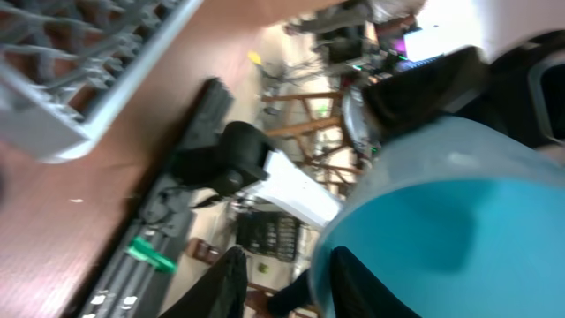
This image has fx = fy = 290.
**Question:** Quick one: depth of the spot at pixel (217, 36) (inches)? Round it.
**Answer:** It's roughly 23 inches from the lens.

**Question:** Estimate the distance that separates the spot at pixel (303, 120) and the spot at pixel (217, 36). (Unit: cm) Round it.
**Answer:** Close to 215 centimetres.

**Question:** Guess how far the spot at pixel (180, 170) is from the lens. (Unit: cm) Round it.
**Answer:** I'd say 41 centimetres.

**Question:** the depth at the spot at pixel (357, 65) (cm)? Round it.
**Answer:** Depth: 275 centimetres.

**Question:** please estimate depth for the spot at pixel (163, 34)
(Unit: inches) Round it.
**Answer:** Around 17 inches.

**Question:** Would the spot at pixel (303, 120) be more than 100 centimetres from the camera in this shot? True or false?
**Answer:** True

